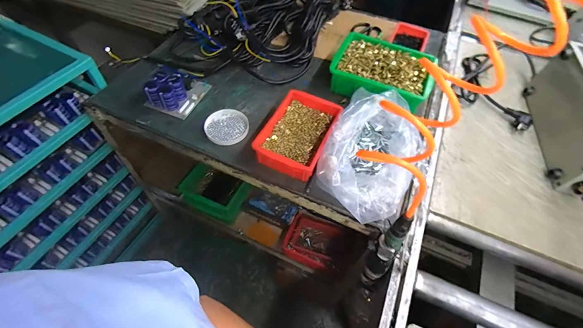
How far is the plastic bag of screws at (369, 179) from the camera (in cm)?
58.8
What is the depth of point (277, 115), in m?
0.60
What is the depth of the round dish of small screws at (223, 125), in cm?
66.3
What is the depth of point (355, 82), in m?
0.72
